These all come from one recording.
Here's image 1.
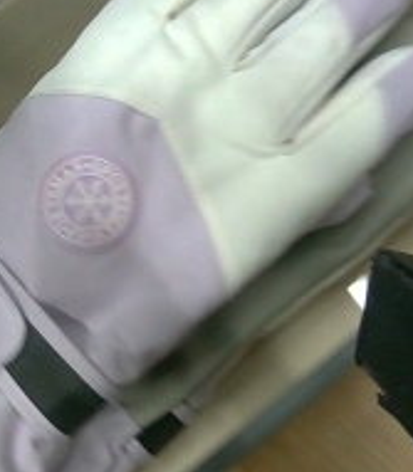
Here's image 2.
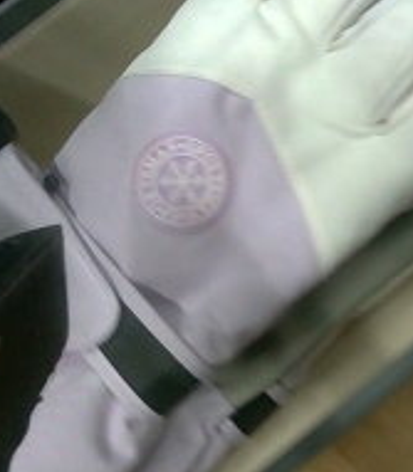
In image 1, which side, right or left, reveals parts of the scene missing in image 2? right
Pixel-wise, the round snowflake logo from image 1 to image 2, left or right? right
